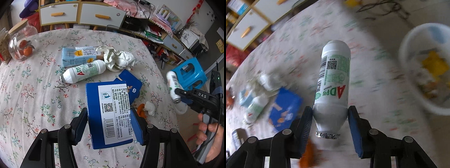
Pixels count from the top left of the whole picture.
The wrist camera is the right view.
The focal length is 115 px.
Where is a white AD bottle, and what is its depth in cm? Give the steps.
Location: (333, 79)
Opposite edges: (316, 88), (348, 91)
Size in the image = sqrt((348 - 316)^2 + (91 - 88)^2) = 32 px
Physical size ≈ 3.3 cm
Depth = focal length * physical size / size in the image = 115 * 3.3 / 32 = 11.9 cm
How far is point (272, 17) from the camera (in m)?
0.631
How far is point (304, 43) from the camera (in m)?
0.269
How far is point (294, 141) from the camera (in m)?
0.070
